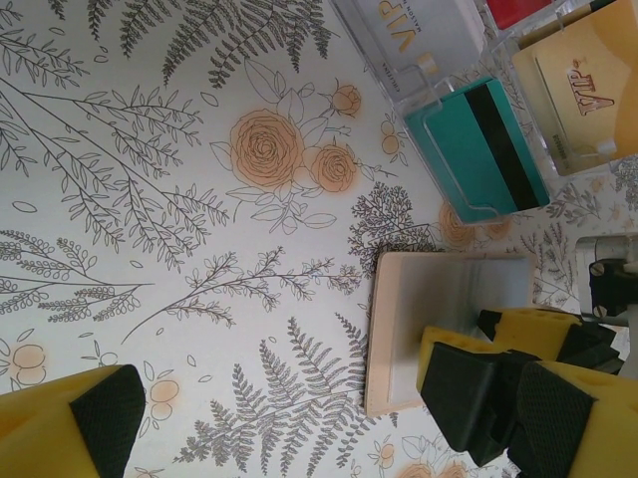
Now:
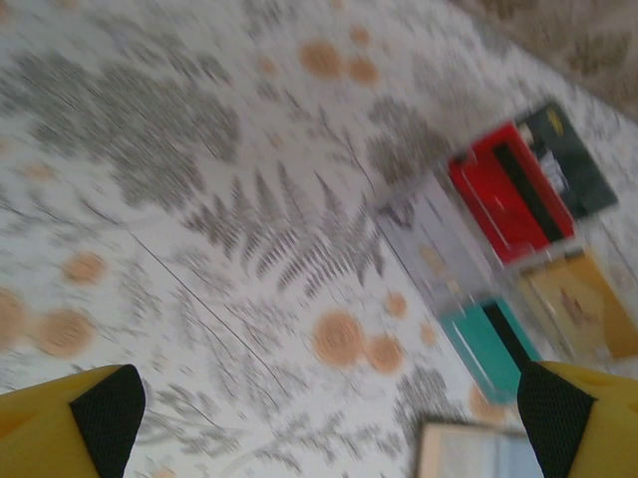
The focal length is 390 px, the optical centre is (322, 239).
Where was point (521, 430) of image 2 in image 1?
[492, 252]
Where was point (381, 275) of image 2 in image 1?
[324, 55]
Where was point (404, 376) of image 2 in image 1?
[360, 197]
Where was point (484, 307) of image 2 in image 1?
[469, 93]
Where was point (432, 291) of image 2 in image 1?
[396, 78]
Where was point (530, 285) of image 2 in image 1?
[531, 58]
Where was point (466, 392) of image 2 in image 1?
[435, 213]
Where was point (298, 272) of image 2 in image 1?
[196, 48]
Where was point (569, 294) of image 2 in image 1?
[583, 67]
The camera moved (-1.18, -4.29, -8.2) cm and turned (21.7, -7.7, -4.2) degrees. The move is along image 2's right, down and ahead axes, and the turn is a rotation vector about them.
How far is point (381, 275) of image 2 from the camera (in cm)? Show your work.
Match in image 1: (324, 55)
Lens distortion: small
Without the rotation = (324, 55) rotated by (-21.7, 7.7, 4.2) degrees = (382, 216)
Shift in y = 216 - 275 = -59 px
Pixels from centre = 216 - 239 = -23 px
Depth = (focal length × move down - pixels from centre × move ahead) / shift = (390 × (-4.29) - (-23) × (-8.2)) / (-59) = (-1673.1 - 188.6) / (-59) = -1861.7 / (-59) = 31.6 cm
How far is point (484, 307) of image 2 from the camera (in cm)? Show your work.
Match in image 1: (469, 93)
Lens distortion: small
Without the rotation = (469, 93) rotated by (-21.7, 7.7, 4.2) degrees = (527, 256)
Shift in y = 256 - 307 = -51 px
Pixels from centre = 256 - 239 = 17 px
Depth = (focal length × move down - pixels from centre × move ahead) / shift = (390 × (-4.29) - 17 × (-8.2)) / (-51) = (-1673.1 - (-139.4)) / (-51) = -1533.7 / (-51) = 30.1 cm
